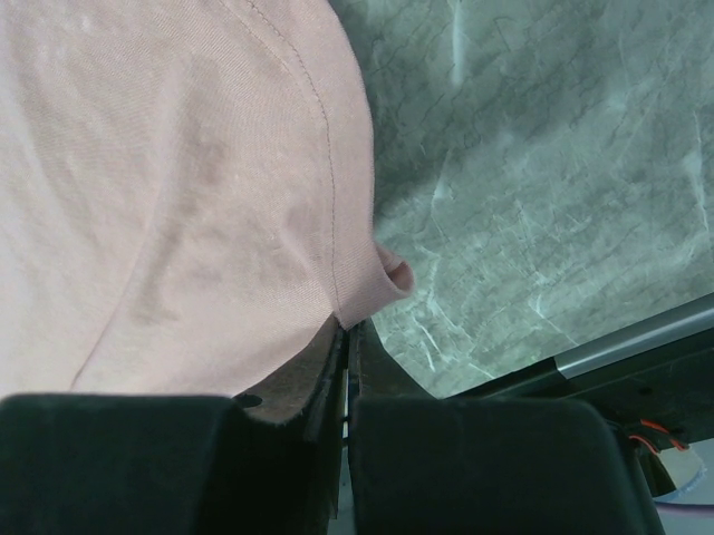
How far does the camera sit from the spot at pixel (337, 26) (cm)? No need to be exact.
14
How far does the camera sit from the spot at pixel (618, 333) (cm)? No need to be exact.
21
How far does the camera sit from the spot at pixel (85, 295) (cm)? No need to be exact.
23
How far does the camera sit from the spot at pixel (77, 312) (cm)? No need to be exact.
24
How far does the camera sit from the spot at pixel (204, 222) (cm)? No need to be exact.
19
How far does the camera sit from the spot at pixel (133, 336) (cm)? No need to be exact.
24
